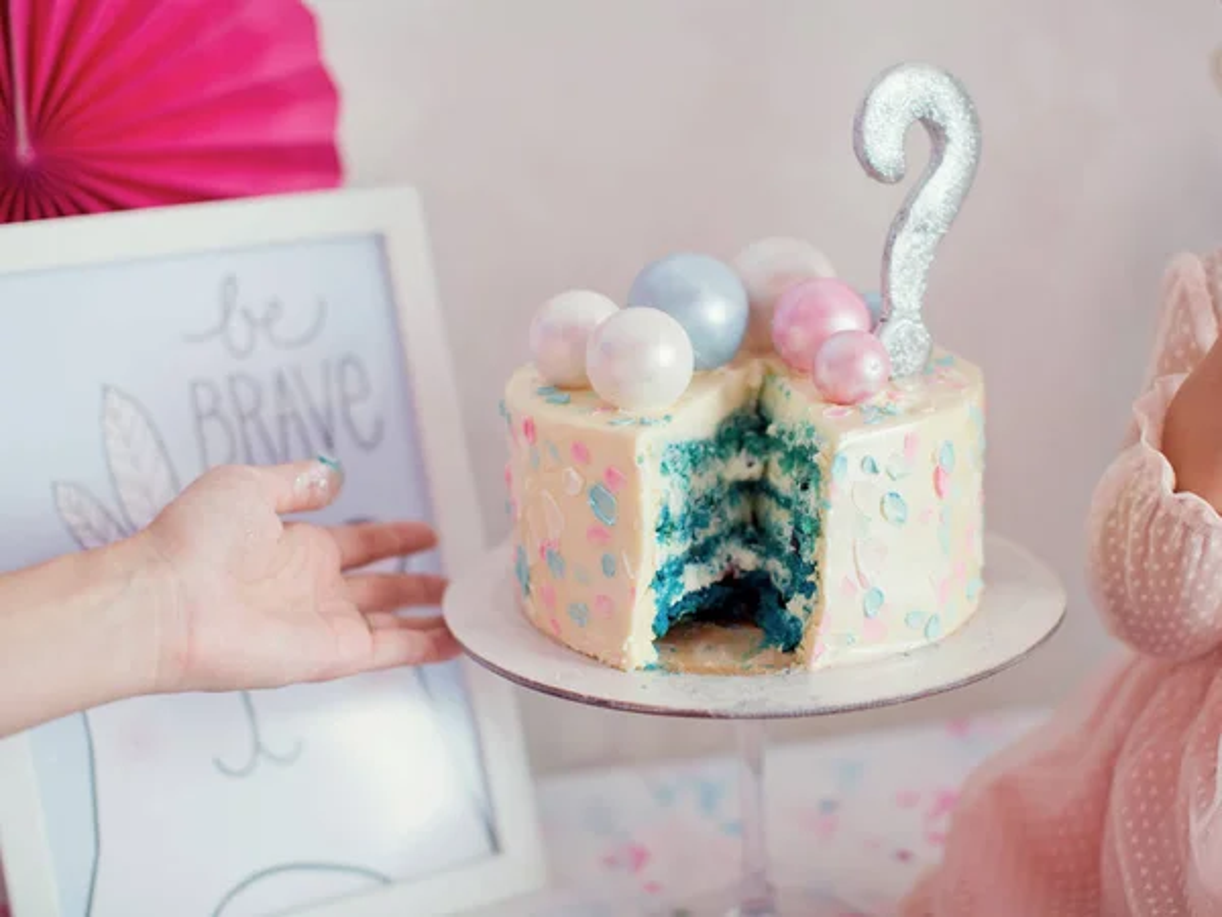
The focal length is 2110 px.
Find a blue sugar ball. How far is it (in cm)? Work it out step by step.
Pixel: (697, 302)
Edge pixels: (652, 263), (740, 343)
Size in pixels = √((740 - 652)² + (343 - 263)²) = 119 px
Actual size ≈ 4.5 cm
Distance = focal length · actual size / size in pixels = 2110 · 4.5 / 119 = 79.8 cm
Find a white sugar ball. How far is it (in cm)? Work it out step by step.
Pixel: (774, 280)
Edge pixels: (746, 347), (797, 239)
Size in pixels = √((797 - 746)² + (347 - 239)²) = 119 px
Actual size ≈ 4.7 cm
Distance = focal length · actual size / size in pixels = 2110 · 4.7 / 119 = 83.3 cm
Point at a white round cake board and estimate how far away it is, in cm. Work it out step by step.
Pixel: (762, 693)
Edge pixels: (475, 657), (1056, 626)
Size in pixels = √((1056 - 475)² + (657 - 626)²) = 582 px
Actual size ≈ 21.8 cm
Distance = focal length · actual size / size in pixels = 2110 · 21.8 / 582 = 79.0 cm
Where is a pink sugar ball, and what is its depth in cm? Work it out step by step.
Pixel: (815, 318)
Edge pixels: (774, 347), (854, 290)
Size in pixels = √((854 - 774)² + (347 - 290)²) = 98 px
Actual size ≈ 3.7 cm
Distance = focal length · actual size / size in pixels = 2110 · 3.7 / 98 = 79.7 cm
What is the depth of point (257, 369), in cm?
89.1
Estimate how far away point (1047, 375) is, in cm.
101.5
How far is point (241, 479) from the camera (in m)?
0.81
